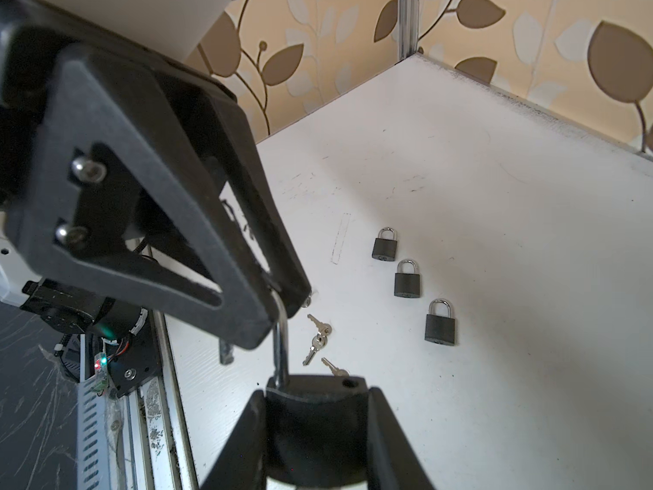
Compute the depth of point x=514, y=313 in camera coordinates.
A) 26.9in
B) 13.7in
B
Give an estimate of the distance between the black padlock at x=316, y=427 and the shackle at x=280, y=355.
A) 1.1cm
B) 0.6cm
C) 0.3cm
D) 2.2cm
D
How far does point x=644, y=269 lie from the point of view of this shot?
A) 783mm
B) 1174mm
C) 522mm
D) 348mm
D
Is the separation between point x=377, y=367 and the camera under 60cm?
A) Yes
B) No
A
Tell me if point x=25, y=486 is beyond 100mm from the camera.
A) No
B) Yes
B
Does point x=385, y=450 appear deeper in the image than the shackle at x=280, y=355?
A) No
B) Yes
A
